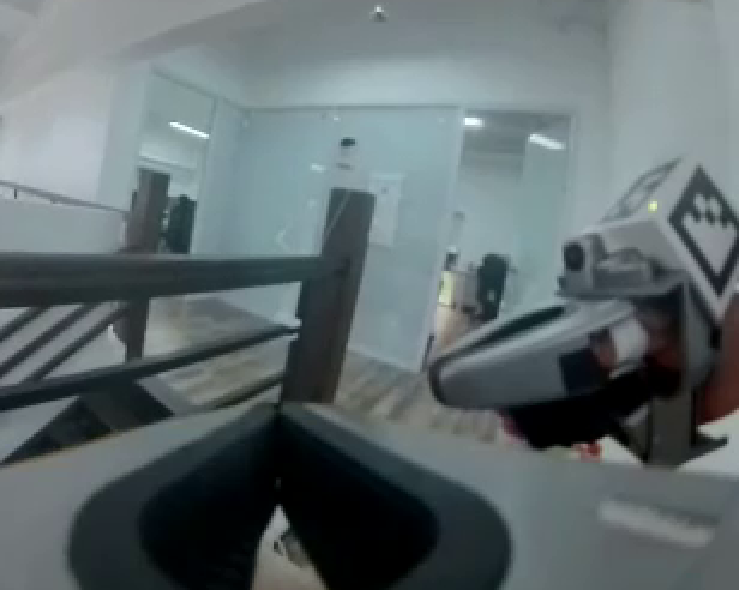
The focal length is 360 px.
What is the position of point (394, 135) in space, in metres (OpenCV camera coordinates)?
(0.286, -1.481, 3.254)

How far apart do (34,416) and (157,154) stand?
109.66 inches

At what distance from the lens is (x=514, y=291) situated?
11.906 ft

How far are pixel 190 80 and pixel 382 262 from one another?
2718mm

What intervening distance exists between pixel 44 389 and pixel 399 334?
3154 mm

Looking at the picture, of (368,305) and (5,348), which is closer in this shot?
(5,348)

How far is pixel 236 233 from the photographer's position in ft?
13.178

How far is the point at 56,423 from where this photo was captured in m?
1.610

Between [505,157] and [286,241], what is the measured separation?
2.498m

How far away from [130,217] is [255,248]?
202.9 centimetres

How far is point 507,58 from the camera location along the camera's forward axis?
2788mm

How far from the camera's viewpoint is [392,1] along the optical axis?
4.378 feet

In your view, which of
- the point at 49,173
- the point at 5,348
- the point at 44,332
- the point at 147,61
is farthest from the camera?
the point at 49,173

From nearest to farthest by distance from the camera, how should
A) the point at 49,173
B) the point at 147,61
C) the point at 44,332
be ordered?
the point at 44,332 → the point at 147,61 → the point at 49,173

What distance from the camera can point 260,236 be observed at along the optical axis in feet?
12.807

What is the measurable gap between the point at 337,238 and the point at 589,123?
8.432ft

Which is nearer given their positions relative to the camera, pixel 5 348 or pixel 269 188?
pixel 5 348

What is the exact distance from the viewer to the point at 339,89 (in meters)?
3.296

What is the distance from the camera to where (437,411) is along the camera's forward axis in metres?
2.707

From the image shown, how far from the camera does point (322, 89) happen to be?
3.347 m

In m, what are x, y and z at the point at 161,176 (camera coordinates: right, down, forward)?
(-1.278, -0.728, 1.915)

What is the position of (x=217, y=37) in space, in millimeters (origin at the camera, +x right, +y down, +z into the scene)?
(-858, -1570, 1705)

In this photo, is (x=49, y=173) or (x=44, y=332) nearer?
(x=44, y=332)
